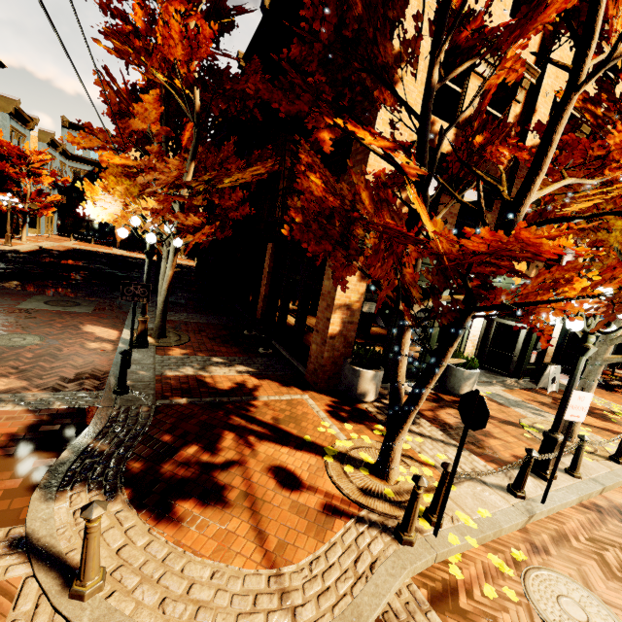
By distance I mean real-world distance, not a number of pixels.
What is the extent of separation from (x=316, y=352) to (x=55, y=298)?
10.8m

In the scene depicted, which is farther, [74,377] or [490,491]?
[74,377]

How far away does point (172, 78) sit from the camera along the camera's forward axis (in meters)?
8.67

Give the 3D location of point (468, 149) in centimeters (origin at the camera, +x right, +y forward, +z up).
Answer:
(256, 504, 262)

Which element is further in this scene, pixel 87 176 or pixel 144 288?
pixel 87 176

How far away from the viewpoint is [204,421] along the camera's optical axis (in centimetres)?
566

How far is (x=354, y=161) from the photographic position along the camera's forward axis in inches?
294

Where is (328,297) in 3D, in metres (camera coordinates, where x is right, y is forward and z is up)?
(0.45, 7.80, 0.33)

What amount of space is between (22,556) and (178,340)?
6.77 m

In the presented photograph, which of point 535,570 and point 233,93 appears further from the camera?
point 233,93

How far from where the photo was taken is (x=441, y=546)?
3.91m

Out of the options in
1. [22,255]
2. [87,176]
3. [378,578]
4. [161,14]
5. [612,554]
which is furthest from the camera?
[87,176]

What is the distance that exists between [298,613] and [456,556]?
87.7 inches

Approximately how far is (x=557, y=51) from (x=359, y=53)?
27.1 ft

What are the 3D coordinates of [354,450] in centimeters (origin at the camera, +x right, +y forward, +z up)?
(78, 560, -251)

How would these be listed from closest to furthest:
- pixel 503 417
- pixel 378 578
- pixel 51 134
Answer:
pixel 378 578
pixel 503 417
pixel 51 134

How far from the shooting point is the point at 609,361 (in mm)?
7238

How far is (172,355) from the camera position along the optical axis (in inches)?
332

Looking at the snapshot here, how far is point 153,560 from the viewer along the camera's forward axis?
3213 mm

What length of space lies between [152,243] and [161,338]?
3.20 m

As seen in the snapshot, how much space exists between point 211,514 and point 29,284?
15.0 m

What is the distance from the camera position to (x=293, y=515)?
4074 millimetres

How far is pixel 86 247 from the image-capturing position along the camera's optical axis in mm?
31875
